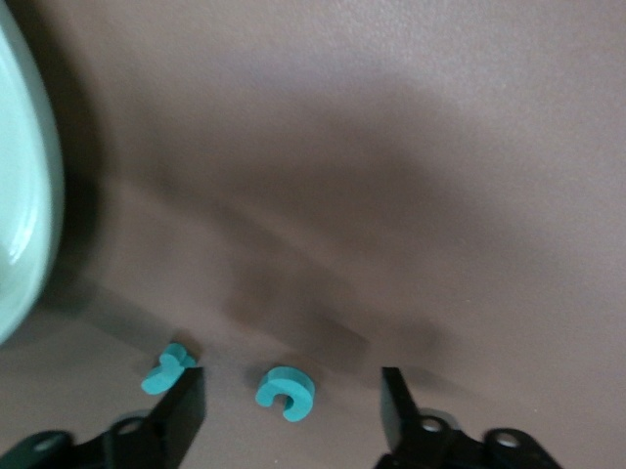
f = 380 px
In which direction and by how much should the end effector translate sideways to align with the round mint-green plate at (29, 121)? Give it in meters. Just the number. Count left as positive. +0.070
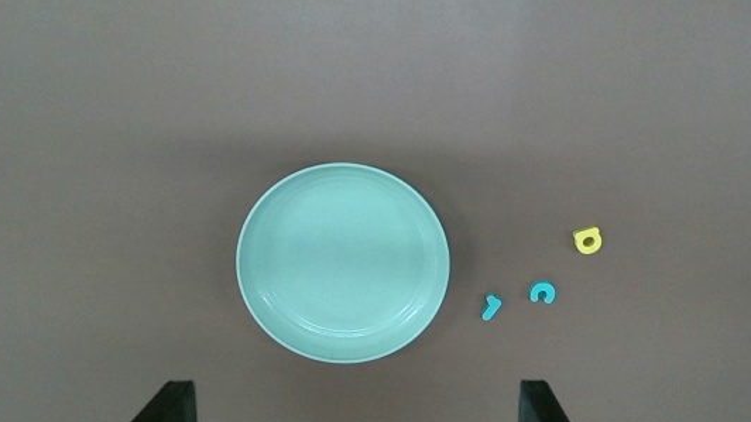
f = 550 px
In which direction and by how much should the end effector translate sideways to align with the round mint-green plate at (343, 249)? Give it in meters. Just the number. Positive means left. +0.039
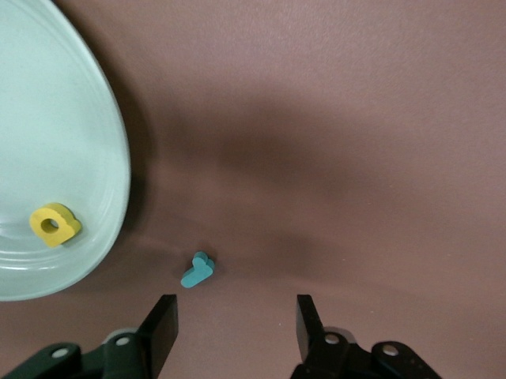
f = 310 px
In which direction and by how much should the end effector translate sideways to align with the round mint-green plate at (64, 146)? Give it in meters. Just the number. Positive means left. +0.101
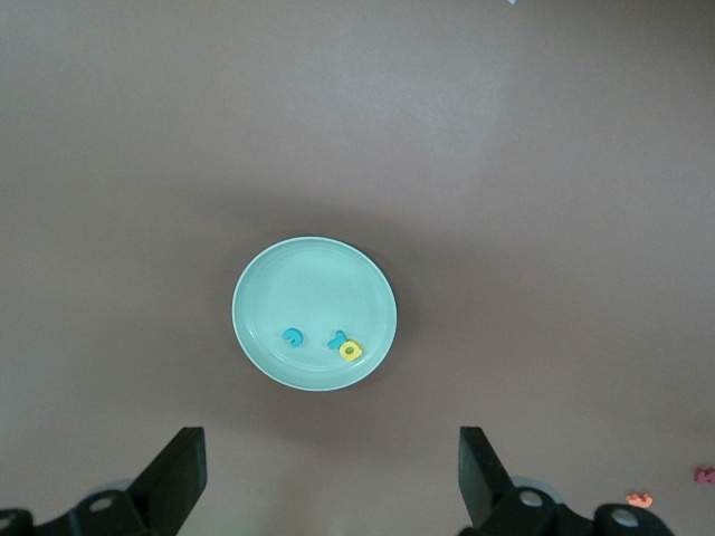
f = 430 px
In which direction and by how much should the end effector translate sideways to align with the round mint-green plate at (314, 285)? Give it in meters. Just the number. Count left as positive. +0.047
